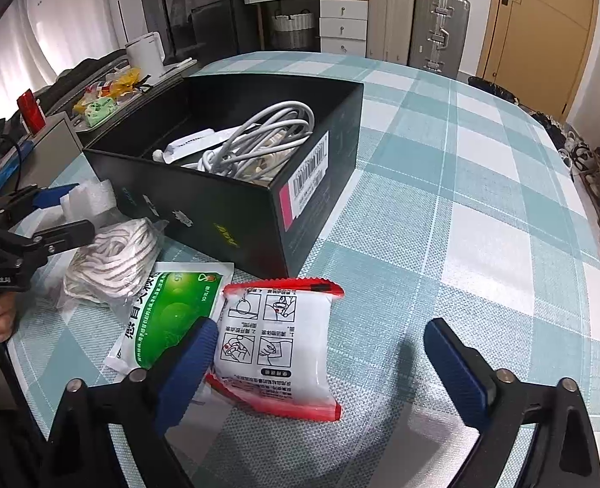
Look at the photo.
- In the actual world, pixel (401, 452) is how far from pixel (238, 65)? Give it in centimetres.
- 60.6 centimetres
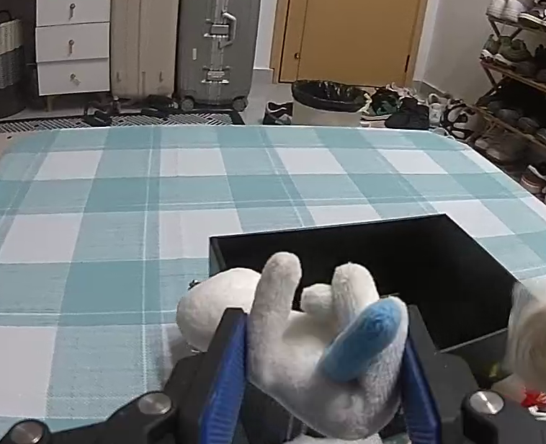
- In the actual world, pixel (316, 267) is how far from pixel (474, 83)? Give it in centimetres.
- 228.1 centimetres
